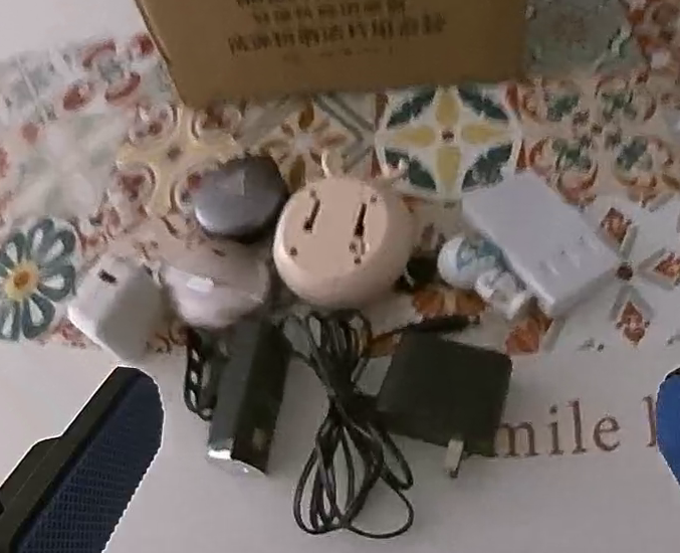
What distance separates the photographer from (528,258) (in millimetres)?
283

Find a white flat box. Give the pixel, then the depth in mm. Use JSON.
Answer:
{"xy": [540, 251], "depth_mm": 284}

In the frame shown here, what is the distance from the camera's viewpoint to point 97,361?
32.7 centimetres

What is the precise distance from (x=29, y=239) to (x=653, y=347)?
1.258 ft

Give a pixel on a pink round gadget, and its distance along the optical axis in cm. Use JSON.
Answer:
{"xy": [342, 246], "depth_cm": 29.4}

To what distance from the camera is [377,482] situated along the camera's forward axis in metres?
0.267

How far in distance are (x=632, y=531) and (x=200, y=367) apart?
0.216m

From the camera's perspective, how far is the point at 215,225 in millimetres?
330

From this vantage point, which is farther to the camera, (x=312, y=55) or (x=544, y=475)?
(x=312, y=55)

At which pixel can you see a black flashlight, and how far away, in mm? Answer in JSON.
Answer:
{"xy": [246, 403], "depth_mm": 273}

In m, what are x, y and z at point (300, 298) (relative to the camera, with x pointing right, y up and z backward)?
(-0.019, -0.011, -0.304)

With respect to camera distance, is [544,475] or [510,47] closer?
[544,475]

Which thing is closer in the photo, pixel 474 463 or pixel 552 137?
pixel 474 463

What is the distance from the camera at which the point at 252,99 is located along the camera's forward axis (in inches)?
15.74

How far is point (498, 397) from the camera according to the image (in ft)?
0.830

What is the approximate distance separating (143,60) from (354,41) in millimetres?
207

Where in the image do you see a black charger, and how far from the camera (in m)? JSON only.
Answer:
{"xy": [446, 393], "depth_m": 0.258}

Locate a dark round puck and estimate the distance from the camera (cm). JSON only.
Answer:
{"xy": [237, 194], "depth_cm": 33.1}

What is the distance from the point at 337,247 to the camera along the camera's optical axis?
294 millimetres

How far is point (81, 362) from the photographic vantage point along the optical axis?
329 millimetres

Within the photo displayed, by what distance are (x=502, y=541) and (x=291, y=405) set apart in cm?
11.6

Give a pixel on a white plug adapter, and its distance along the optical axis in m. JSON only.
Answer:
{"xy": [114, 313], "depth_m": 0.293}

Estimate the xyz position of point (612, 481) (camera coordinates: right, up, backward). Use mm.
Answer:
(116, -93, -244)
